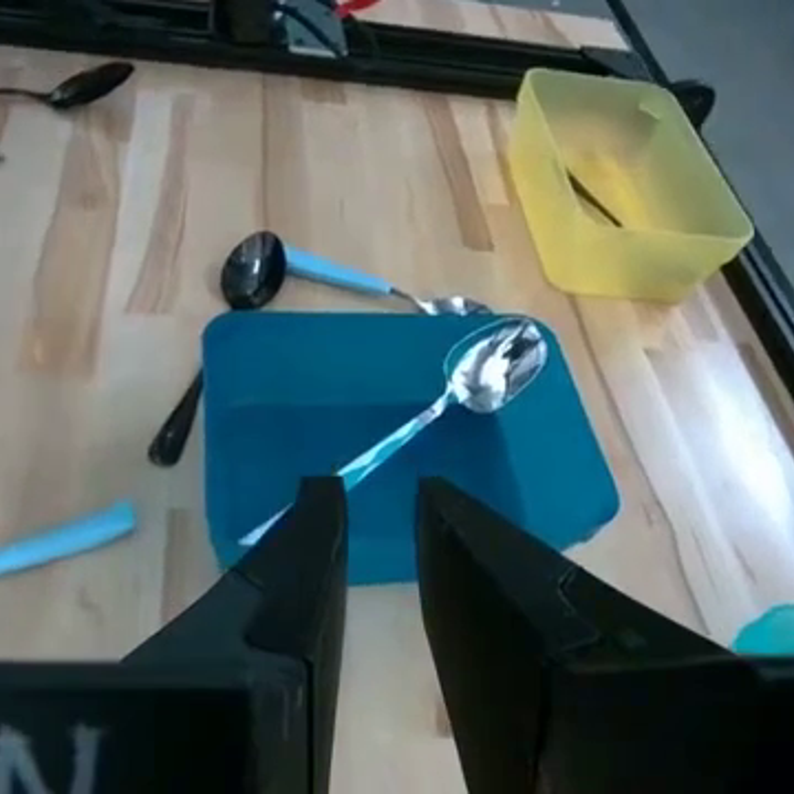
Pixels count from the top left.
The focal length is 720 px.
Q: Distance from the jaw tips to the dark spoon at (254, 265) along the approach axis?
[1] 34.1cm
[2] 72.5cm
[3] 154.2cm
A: [1] 34.1cm
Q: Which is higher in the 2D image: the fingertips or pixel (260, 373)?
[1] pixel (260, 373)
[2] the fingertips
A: [1] pixel (260, 373)
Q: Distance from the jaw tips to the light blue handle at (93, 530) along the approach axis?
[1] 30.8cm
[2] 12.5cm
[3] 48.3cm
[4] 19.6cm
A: [4] 19.6cm
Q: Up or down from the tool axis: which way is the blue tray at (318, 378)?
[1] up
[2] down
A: [2] down
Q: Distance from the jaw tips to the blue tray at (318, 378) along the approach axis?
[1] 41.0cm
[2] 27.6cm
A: [2] 27.6cm
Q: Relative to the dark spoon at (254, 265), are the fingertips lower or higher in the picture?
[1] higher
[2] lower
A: [2] lower
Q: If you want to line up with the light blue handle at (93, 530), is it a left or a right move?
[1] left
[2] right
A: [1] left
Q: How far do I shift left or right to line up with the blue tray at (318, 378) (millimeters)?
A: 15mm to the left
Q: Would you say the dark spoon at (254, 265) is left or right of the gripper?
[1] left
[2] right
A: [1] left
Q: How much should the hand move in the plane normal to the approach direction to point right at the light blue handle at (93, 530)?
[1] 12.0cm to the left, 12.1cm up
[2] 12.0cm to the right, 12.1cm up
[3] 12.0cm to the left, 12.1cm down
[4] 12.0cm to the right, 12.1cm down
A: [3] 12.0cm to the left, 12.1cm down
